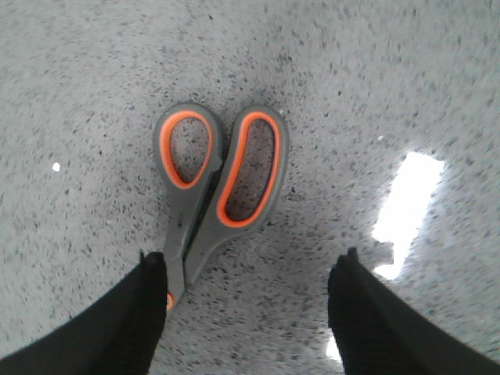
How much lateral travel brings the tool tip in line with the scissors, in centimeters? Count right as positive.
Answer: -2.6
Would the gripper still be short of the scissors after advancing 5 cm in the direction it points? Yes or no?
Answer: yes
